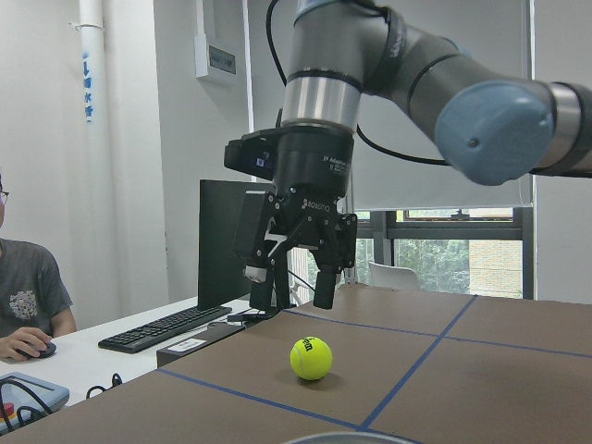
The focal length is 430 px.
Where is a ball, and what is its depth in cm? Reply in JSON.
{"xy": [311, 356], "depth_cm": 67.6}
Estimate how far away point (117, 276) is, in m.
2.48
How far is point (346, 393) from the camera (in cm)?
64.6
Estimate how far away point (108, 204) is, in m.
2.43
